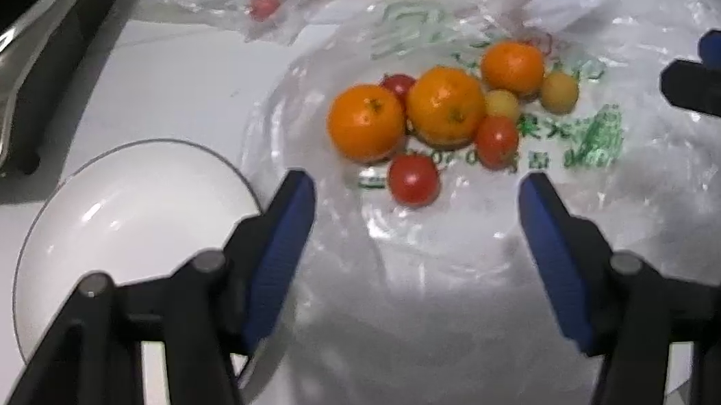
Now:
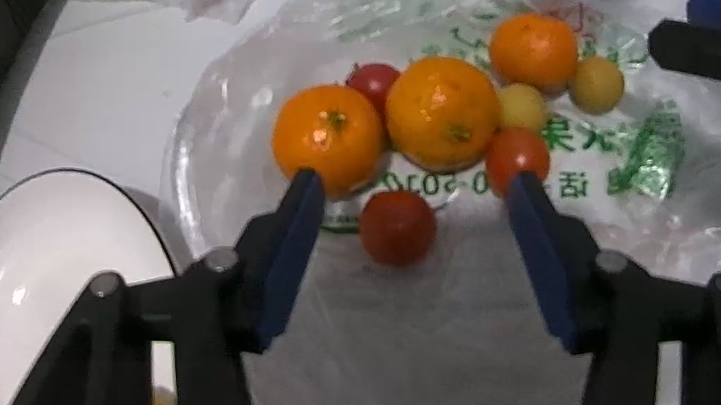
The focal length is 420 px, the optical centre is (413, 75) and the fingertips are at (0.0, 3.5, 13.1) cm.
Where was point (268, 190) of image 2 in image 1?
[325, 155]
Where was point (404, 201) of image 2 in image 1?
[418, 164]
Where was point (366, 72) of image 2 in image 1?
[393, 80]
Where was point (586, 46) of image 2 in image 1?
[554, 66]
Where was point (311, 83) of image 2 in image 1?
[356, 82]
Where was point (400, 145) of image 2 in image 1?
[415, 126]
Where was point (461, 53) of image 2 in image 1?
[460, 69]
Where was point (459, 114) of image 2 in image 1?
[457, 103]
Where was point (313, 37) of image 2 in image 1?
[356, 53]
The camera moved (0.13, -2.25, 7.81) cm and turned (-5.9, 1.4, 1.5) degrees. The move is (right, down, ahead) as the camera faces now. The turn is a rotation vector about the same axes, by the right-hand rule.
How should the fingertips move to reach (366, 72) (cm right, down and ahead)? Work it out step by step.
Match in image 1: (393, 80)
Lens distortion: small
Corrected for the turn = (393, 80) rotated by (5.9, -1.4, -1.5) degrees = (382, 37)
Shift in y = 37 - 72 = -35 px
Pixels from centre = 37 - 75 = -38 px
Depth = (focal length · move down - pixels from centre · move ahead) / shift = (420 · (-2.25) - (-38) · 7.81) / (-35) = (-945 - (-296.78)) / (-35) = -648.22 / (-35) = 18.5 cm
Right of the camera = (x - centre x) · depth / focal length = (366 - 413) · 18.5 / 420 = -2.1 cm
Down from the camera = (y - centre y) · depth / focal length = (72 - 75) · 18.5 / 420 = -0.1 cm
Offset = (right, down, depth) - fingertips = (-2.1, -0.1, 18.5) - (0.0, 3.5, 13.1) = (-2.1, -3.6, 5.4) cm
Would the fingertips close on that exact spot? no
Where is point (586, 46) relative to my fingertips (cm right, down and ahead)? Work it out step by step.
Match in image 1: (554, 66)
Lens distortion: too large to triangulate
Depth ≈ 20.7 cm
Right of the camera ≈ 9.1 cm
Down from the camera ≈ -1.5 cm
Offset = (right, down, depth) - fingertips = (9.1, -1.5, 20.7) - (0.0, 3.5, 13.1) = (9.1, -5.0, 7.6) cm
Would the fingertips close on that exact spot? no
